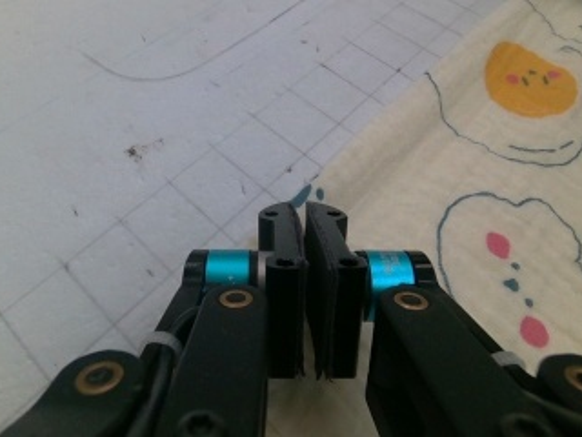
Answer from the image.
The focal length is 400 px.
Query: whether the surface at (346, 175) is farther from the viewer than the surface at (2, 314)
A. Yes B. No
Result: A.
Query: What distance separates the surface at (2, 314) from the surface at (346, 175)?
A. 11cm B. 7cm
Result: A.
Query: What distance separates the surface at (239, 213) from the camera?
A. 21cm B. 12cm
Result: B.
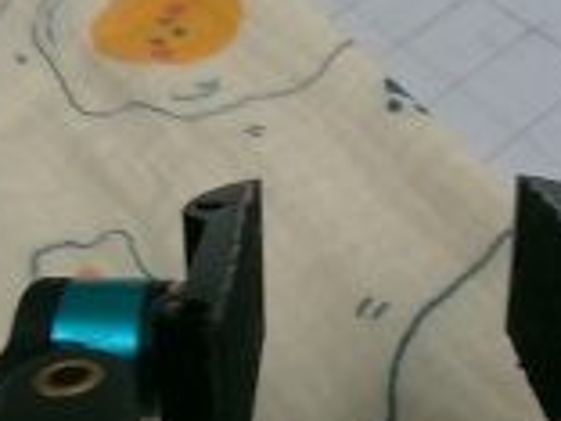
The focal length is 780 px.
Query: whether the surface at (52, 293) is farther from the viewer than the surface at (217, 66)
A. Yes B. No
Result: B.
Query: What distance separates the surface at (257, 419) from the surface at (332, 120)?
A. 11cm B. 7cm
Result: B.
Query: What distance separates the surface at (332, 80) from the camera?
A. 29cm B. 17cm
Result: B.
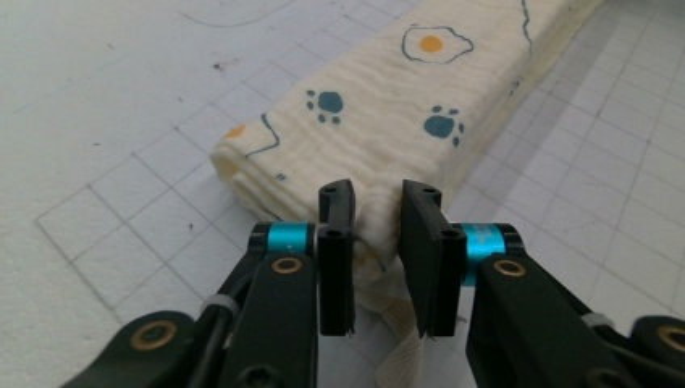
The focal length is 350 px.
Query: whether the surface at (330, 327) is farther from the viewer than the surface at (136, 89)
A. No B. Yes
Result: A.
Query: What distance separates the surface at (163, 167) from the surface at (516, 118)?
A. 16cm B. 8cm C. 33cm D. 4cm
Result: A.
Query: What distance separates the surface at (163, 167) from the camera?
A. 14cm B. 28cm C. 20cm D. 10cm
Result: A.
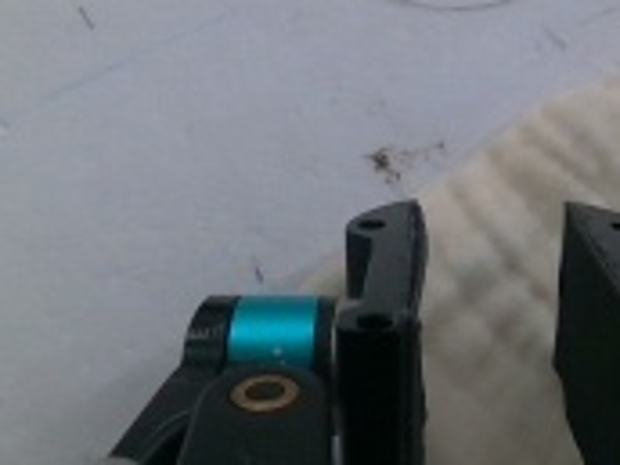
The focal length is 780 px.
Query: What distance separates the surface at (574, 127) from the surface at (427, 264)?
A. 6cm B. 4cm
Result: B.
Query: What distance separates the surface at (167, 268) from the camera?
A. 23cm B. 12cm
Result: B.
